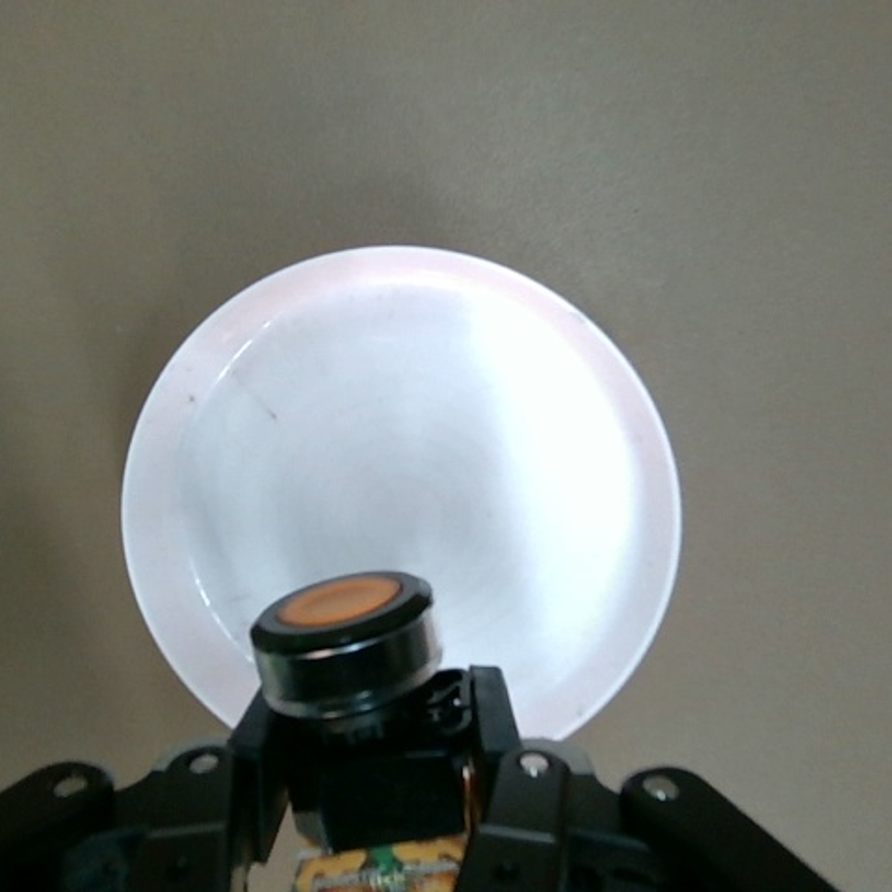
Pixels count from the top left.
Would you mind estimating how wide the switch at (344, 642) is?
A) 1.3 inches
B) 2.9 inches
C) 0.6 inches
D) 6.2 inches
A
Let me know the depth of the switch at (344, 642).
A) 15.7 inches
B) 4.9 inches
C) 8.8 inches
B
